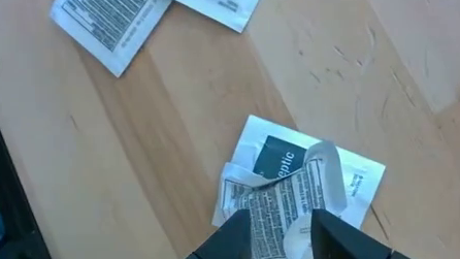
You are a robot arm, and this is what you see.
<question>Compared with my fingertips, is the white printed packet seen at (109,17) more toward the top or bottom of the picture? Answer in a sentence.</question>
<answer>The white printed packet seen at (109,17) is closer to the top edge than the fingertips.</answer>
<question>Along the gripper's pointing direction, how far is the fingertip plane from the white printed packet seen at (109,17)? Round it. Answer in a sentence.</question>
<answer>The white printed packet seen at (109,17) is 7 centimeters ahead.</answer>
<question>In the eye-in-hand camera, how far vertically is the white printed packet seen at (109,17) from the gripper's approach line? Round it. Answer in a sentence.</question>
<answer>Go 7 centimeters up.</answer>
